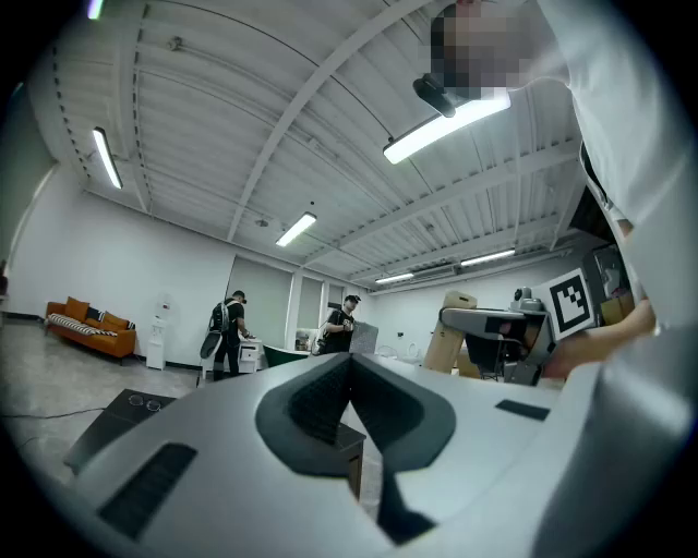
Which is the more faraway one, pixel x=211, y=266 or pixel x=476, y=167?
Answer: pixel x=211, y=266
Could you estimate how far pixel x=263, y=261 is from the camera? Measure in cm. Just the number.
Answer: 395
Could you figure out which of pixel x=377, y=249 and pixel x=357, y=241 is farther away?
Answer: pixel x=377, y=249
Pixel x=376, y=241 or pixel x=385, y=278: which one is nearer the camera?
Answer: pixel x=376, y=241
